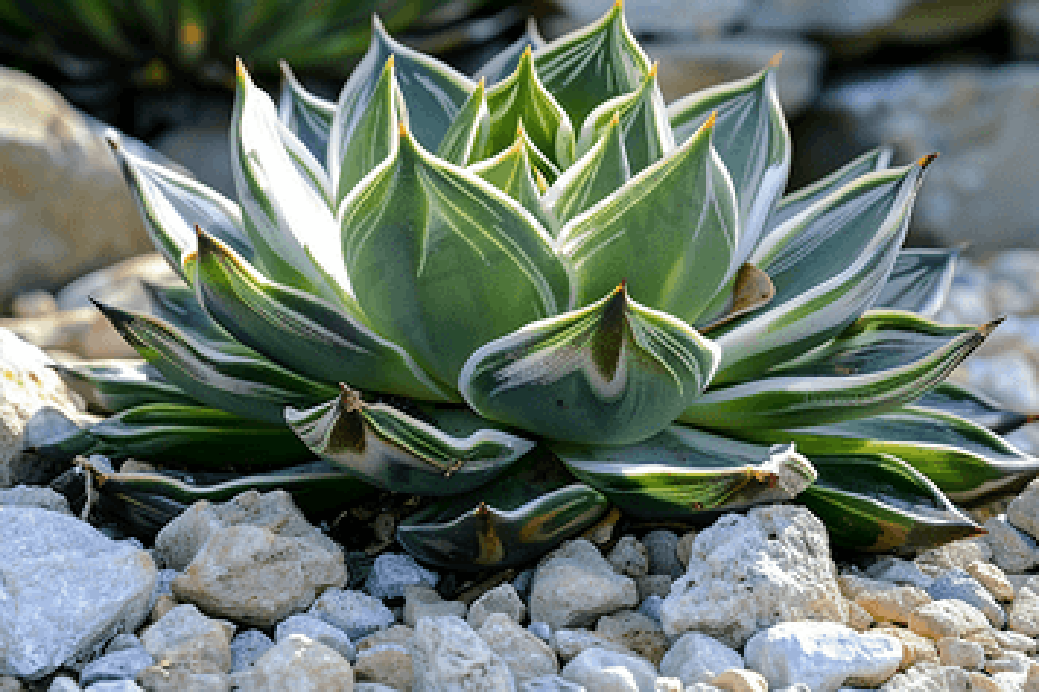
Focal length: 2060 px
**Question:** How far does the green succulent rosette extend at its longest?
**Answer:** Roughly 28.7 centimeters at its longest.

